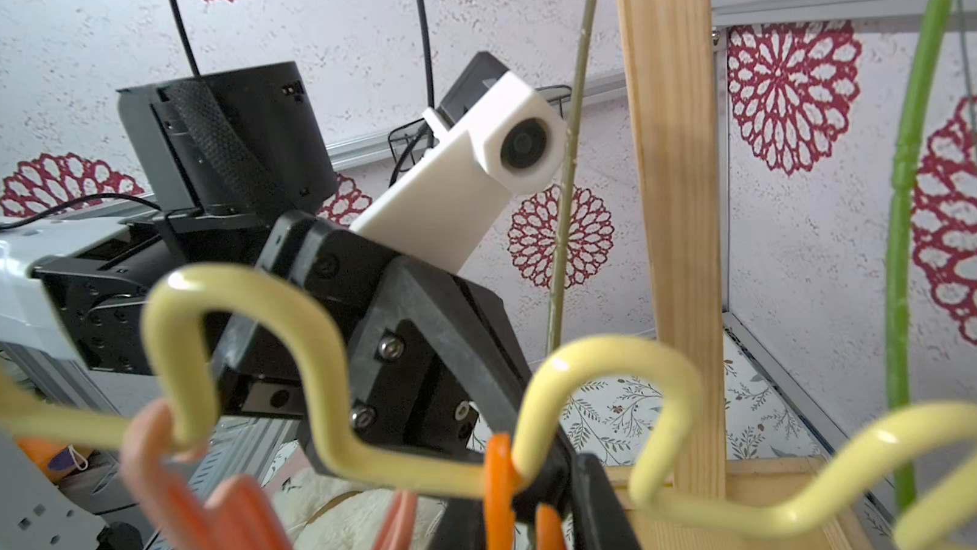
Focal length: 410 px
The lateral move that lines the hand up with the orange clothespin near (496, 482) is 0.6 centimeters left.
